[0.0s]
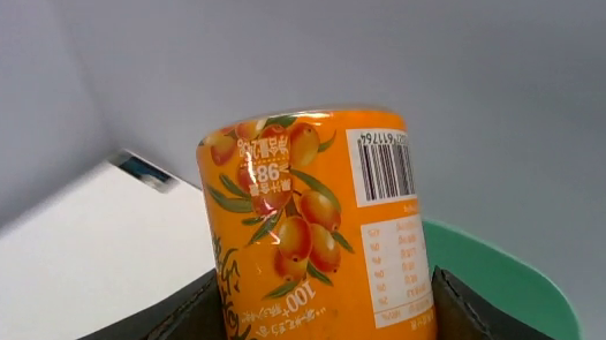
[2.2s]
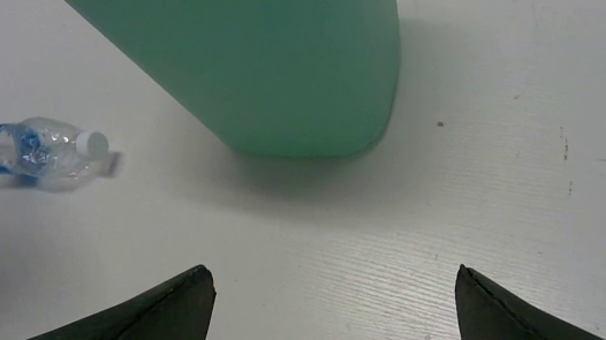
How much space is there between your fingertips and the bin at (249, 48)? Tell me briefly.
approx 18.9 centimetres
